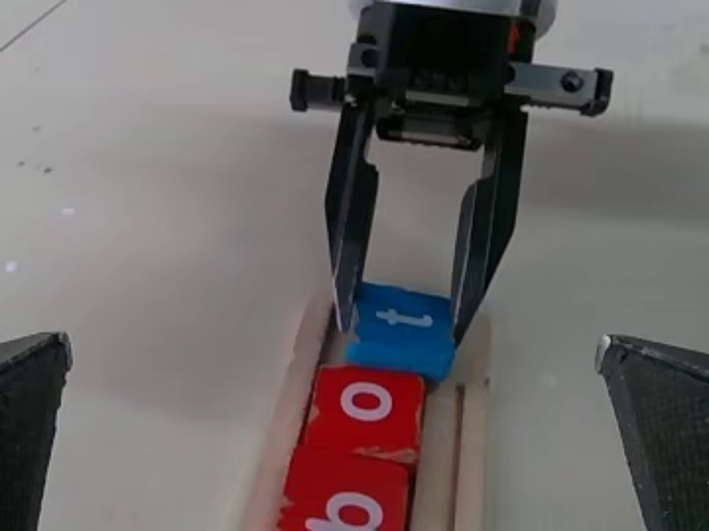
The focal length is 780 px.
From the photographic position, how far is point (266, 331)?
0.258 m

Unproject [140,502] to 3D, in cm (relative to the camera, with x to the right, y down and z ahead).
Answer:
(-5.9, 6.6, 20.6)

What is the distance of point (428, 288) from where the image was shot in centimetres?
27.9

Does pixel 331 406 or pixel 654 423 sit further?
pixel 331 406

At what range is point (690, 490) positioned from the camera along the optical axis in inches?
3.38

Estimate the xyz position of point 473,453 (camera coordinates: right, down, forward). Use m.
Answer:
(0.033, 0.053, 0.220)

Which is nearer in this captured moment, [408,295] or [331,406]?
[331,406]

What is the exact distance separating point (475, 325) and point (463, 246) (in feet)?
0.096

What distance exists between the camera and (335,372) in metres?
0.234

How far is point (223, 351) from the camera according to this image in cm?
25.0

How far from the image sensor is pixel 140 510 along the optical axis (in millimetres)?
204

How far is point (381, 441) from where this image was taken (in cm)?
21.5

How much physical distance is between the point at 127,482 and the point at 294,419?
5.1cm

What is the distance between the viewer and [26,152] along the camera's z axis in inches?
12.73

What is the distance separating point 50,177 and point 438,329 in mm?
174

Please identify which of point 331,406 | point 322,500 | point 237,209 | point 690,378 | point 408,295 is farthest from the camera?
point 237,209

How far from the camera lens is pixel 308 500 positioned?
0.199m

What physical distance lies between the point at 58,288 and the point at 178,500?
9.8 centimetres

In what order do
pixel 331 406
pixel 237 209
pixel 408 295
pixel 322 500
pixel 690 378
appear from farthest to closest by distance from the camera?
pixel 237 209 → pixel 408 295 → pixel 331 406 → pixel 322 500 → pixel 690 378

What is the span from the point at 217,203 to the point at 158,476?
0.126 metres

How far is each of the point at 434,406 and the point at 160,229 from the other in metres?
0.127

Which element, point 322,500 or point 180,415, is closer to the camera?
point 322,500

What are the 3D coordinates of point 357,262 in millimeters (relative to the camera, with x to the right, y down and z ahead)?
(0, -1, 244)
